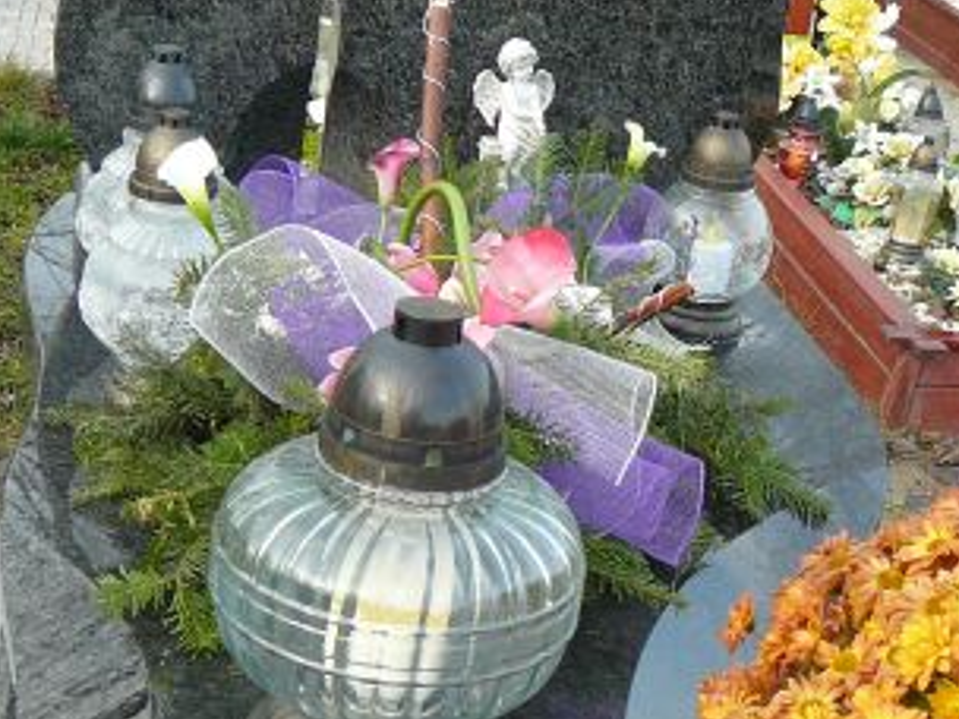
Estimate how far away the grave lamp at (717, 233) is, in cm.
243.3
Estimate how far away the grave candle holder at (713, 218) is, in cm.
243.3
